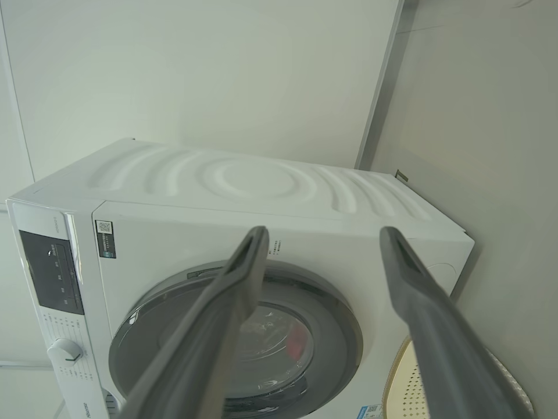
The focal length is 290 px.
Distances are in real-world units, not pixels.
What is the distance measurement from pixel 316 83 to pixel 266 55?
16.4 cm

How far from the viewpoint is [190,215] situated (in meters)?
0.431

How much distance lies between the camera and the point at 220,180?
0.580 m

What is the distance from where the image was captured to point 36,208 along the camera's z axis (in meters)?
0.400

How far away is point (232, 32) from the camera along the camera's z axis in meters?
0.846

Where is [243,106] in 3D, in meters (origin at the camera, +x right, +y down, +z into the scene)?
(-0.106, -0.317, 0.929)

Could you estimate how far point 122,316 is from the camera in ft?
1.534

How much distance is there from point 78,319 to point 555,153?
2.338ft

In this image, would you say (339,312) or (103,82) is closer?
(339,312)

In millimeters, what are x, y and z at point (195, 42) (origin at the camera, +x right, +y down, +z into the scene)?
(-233, -467, 868)

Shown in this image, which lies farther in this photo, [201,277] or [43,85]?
[43,85]

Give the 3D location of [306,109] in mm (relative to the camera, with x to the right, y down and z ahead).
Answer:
(90, -317, 936)

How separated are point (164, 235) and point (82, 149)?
747mm

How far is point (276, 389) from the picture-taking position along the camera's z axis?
1.949ft

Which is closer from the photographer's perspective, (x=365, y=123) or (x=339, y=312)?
(x=339, y=312)

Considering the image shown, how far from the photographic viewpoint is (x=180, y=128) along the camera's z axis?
3.176ft

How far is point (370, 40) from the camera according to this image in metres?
0.860

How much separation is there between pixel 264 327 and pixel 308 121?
2.189 feet

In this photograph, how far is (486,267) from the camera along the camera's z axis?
17.04 inches

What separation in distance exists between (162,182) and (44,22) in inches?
27.20

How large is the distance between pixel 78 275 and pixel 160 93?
25.96 inches
